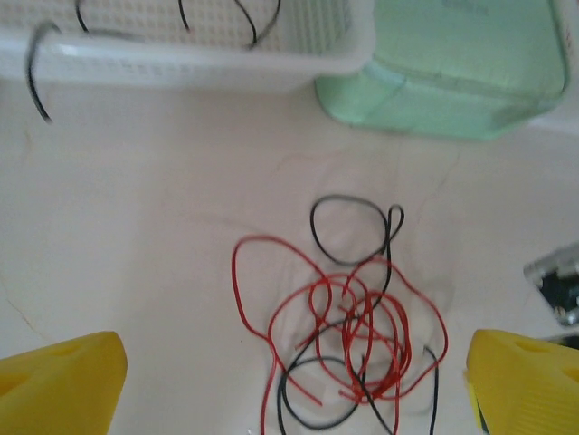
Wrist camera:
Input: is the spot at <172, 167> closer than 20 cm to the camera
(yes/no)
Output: no
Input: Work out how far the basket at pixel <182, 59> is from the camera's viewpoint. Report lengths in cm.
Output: 23.4 cm
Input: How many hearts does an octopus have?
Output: Three hearts
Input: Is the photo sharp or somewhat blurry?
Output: The photo is somewhat blurry.
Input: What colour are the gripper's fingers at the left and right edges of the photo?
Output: The gripper's fingers are yellow.
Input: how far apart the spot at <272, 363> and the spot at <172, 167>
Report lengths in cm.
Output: 19.5 cm
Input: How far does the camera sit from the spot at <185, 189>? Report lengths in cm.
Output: 31.8 cm
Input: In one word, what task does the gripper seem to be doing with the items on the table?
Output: Sorting
